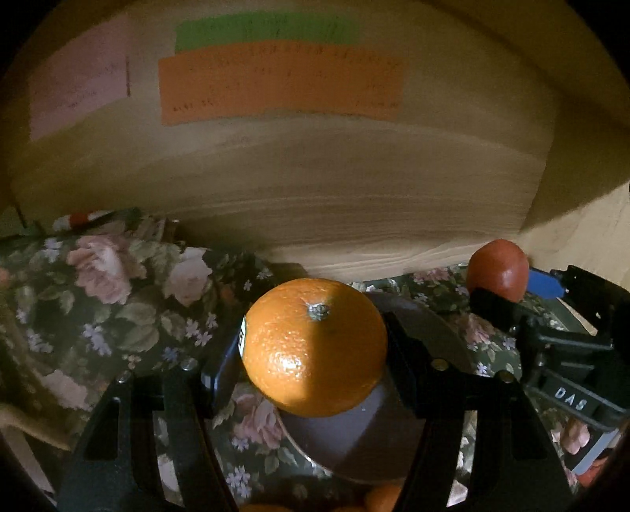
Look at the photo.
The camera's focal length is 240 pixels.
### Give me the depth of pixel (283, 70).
~0.143 m

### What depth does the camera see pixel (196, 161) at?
~0.175 m

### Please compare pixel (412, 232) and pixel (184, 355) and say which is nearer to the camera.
Pixel (184, 355)

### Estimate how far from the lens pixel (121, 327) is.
~0.119 m

